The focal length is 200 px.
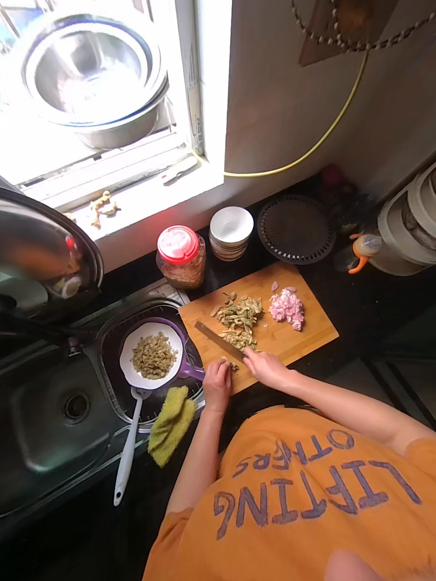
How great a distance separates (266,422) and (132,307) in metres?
0.485

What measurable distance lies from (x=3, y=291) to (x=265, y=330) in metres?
0.636

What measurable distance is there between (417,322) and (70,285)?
56.57 inches

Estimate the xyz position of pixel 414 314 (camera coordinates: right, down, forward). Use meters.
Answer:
(0.953, 0.118, 0.986)

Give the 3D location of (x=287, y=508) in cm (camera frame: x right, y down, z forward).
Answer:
(7.7, 23.9, 22.3)

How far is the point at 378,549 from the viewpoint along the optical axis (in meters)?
0.176

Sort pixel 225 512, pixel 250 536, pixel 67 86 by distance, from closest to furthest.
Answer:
pixel 250 536, pixel 225 512, pixel 67 86

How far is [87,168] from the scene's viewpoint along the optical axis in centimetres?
47.1

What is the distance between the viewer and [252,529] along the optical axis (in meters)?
0.217

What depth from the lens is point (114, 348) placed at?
2.037 feet

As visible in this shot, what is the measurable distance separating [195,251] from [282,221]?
0.324 m

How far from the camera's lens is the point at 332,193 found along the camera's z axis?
2.149 ft

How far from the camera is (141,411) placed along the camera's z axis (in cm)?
58.7

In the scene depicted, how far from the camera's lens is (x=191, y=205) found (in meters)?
0.583

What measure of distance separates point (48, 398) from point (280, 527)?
0.828 meters

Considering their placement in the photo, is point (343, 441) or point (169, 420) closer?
point (343, 441)

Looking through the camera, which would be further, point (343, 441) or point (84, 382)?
point (84, 382)

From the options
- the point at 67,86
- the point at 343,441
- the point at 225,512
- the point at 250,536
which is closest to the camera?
the point at 250,536

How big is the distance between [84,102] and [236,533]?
0.930 metres

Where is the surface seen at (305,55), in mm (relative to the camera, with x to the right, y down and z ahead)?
(137, -366, 318)

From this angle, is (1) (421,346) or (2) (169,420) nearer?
(2) (169,420)

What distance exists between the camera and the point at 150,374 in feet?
1.986

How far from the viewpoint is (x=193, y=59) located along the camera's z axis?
342mm
